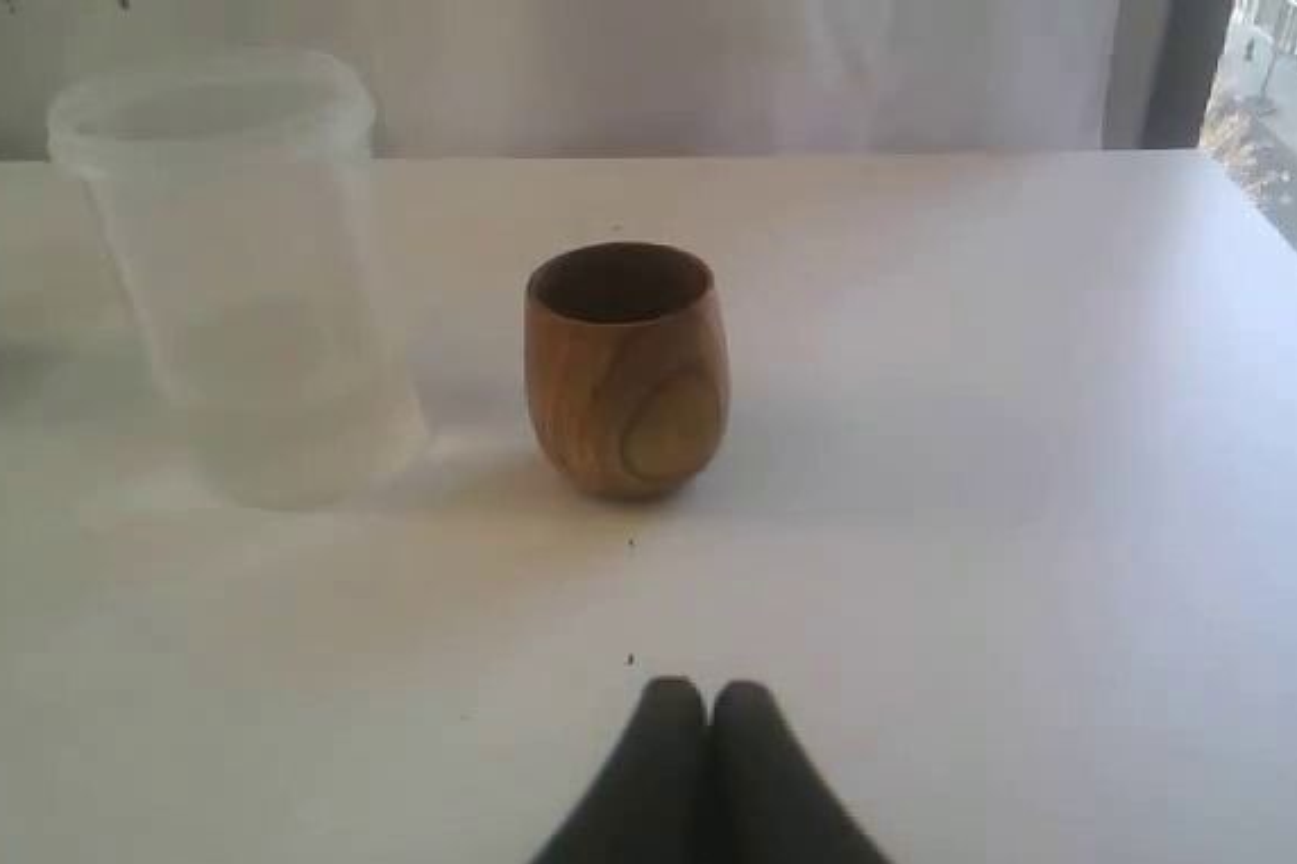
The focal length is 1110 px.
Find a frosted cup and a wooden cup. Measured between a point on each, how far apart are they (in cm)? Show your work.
Frosted cup: at (243, 273), depth ≈ 39.6 cm
Wooden cup: at (624, 368), depth ≈ 41.2 cm
Offset in the image plane ≈ 13.7 cm
Depth offset = 41.2 - 39.6 = 1.6 cm
Total distance = √(offset in the image plane² + depth offset²) = √(13.7² + 1.6²) = 13.8 cm
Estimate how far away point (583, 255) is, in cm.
45.0
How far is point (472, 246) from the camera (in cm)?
67.2
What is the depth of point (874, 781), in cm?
34.2
